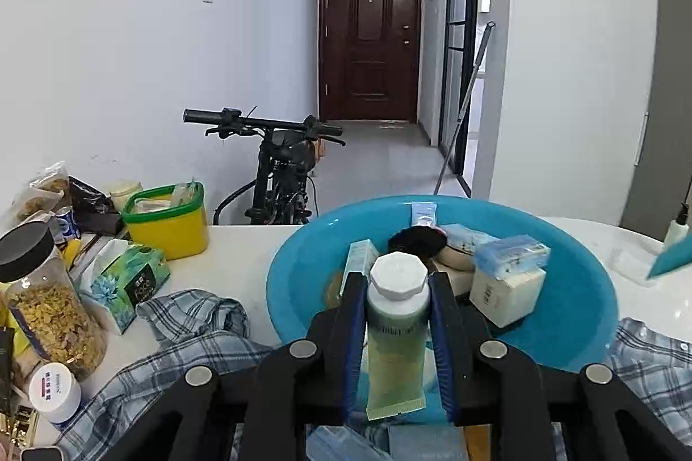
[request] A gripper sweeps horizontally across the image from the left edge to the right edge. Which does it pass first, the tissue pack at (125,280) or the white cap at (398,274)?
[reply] the tissue pack
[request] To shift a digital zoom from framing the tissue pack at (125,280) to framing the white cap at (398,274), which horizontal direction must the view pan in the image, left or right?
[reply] right
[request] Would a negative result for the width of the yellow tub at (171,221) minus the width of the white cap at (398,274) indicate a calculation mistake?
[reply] yes
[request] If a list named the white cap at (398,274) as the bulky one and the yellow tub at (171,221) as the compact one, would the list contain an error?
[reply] yes
